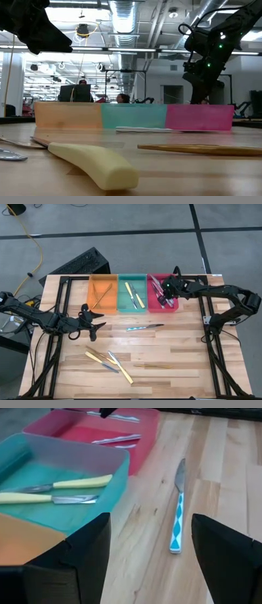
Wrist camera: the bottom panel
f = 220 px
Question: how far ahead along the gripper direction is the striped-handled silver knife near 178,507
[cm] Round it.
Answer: Looks like 22 centimeters.

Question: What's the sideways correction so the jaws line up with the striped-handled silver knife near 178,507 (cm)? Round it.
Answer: It's 6 centimeters to the right.

